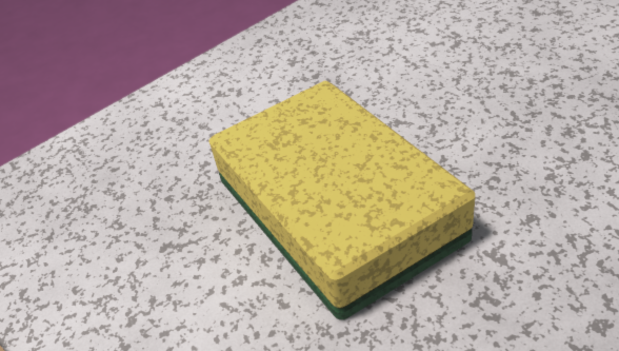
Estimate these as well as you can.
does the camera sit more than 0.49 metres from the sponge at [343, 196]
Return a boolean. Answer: False
